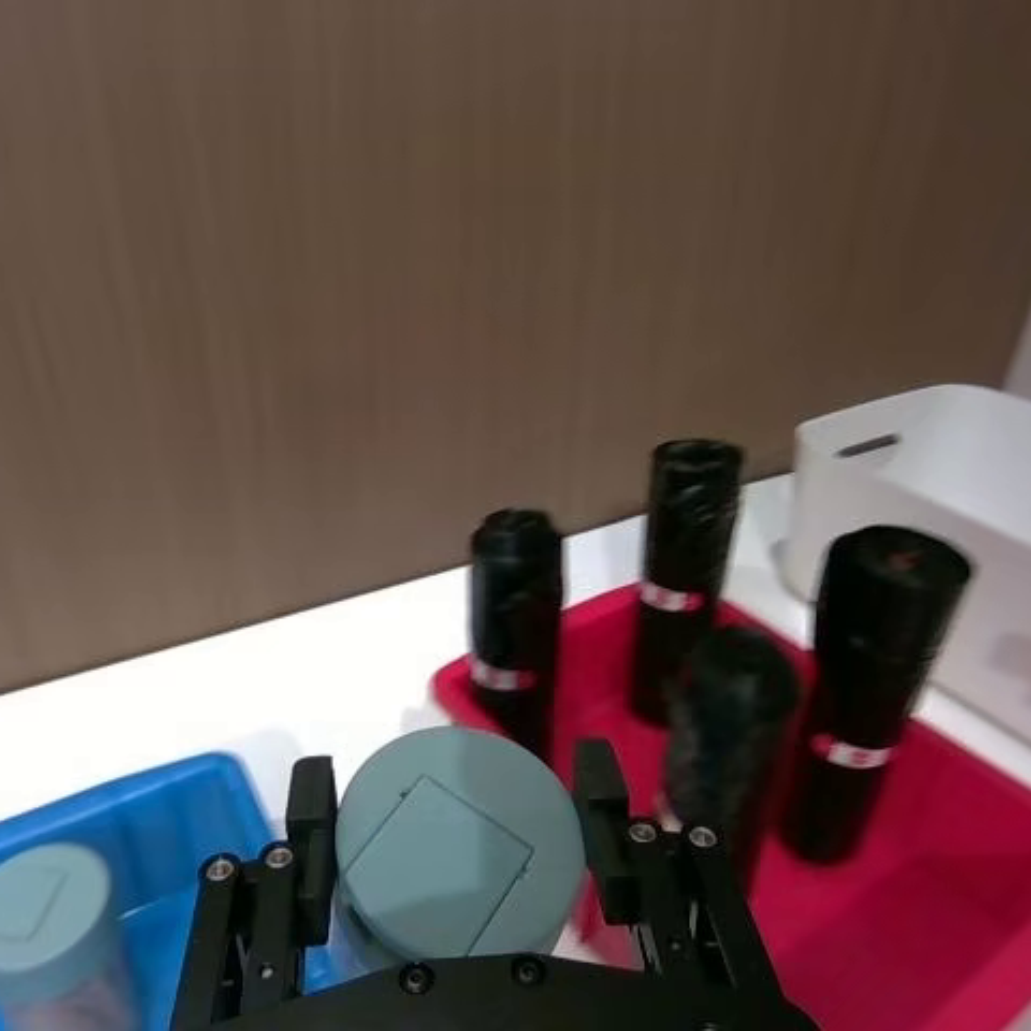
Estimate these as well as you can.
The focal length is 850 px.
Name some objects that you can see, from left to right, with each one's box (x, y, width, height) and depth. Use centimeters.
1. black bottle: [470, 509, 93, 249]; 35.4 cm
2. black bottle: [631, 440, 112, 284]; 40.4 cm
3. black bottle: [657, 627, 144, 258]; 27.0 cm
4. black bottle: [784, 526, 189, 337]; 32.6 cm

